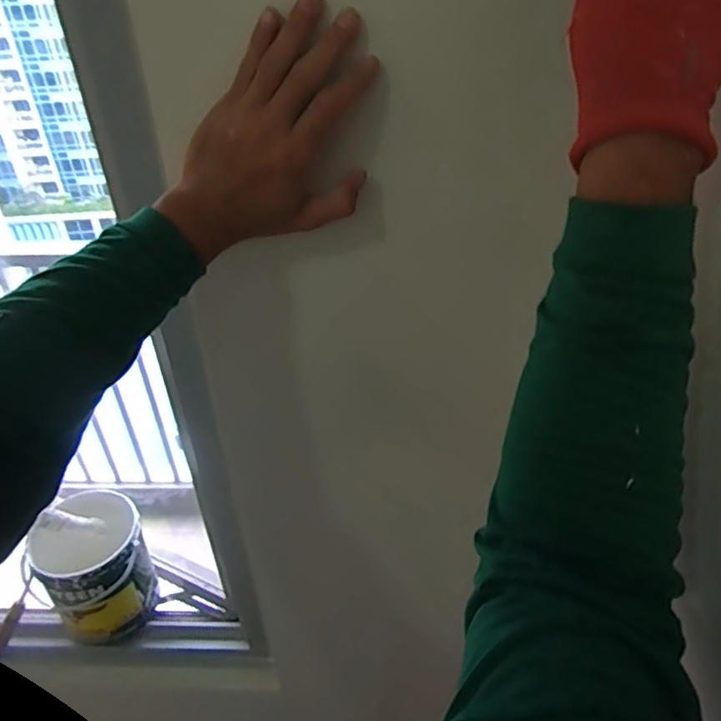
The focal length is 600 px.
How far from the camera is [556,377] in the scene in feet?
1.057

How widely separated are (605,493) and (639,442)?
31mm

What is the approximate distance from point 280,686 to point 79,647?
0.366 meters

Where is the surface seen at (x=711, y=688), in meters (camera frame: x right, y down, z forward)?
(0.197, 0.184, 0.339)

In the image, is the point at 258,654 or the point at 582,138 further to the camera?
the point at 258,654

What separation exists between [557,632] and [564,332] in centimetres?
14.5

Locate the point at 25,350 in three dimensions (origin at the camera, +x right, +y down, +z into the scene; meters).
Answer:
(-0.201, -0.006, 0.363)

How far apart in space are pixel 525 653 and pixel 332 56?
38.0cm

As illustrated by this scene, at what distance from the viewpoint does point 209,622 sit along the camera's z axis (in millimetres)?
1092

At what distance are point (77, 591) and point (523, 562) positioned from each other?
2.754ft

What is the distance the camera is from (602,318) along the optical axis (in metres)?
0.301

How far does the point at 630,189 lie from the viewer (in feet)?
0.912

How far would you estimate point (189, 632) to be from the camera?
108.4cm

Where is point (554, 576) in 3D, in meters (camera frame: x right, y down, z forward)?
(0.096, 0.106, 0.298)

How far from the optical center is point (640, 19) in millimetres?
261

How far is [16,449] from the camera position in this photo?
362 mm

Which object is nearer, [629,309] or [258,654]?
[629,309]

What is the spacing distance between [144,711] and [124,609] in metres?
0.227

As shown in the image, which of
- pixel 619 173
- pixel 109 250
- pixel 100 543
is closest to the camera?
pixel 619 173

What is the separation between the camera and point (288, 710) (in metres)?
1.041

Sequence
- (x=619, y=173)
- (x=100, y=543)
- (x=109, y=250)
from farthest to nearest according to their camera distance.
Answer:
(x=100, y=543) → (x=109, y=250) → (x=619, y=173)

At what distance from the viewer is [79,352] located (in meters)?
0.389

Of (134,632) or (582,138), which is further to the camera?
(134,632)
